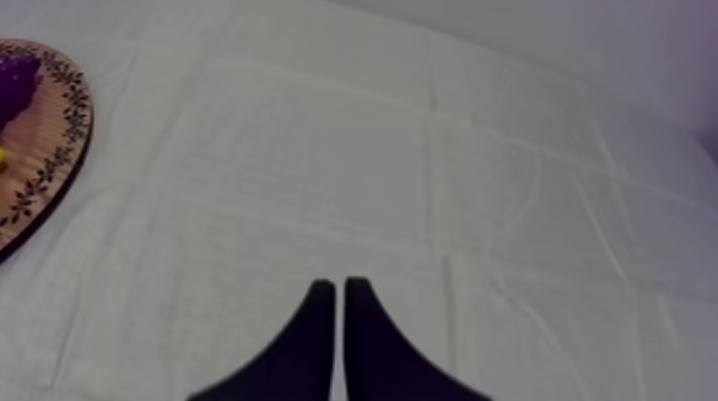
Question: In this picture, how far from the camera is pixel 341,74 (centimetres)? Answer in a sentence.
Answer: The camera sees pixel 341,74 at a depth of 49.2 centimetres.

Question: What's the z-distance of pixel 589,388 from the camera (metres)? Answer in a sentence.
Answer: The distance from the camera to pixel 589,388 is 0.302 metres.

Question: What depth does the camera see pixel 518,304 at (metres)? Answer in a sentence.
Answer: The camera is separated from pixel 518,304 by 0.343 metres.

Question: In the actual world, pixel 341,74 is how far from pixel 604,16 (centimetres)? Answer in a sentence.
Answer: The actual distance between pixel 341,74 and pixel 604,16 is close to 39.4 centimetres.

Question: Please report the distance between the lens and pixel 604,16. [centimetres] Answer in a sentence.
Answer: The range from the camera to pixel 604,16 is 57.3 centimetres.

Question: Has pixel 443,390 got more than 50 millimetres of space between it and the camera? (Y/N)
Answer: Y

